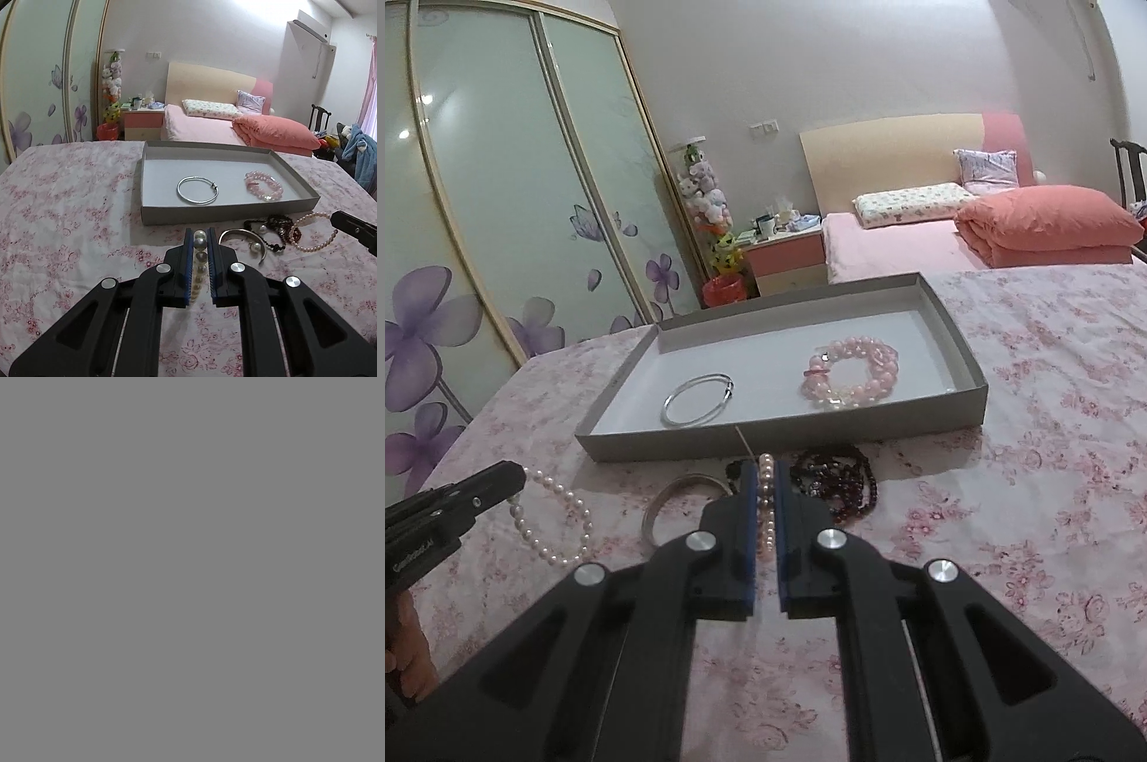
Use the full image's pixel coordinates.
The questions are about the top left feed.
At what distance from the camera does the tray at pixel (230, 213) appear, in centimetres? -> Roughly 25 centimetres.
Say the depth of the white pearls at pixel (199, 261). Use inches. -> Roughly 5 inches.
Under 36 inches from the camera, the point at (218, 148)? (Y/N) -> Y.
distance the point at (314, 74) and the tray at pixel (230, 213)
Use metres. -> Roughly 3.34 metres.
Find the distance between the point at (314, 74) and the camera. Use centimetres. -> Roughly 200 centimetres.
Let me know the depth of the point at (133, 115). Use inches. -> Roughly 71 inches.
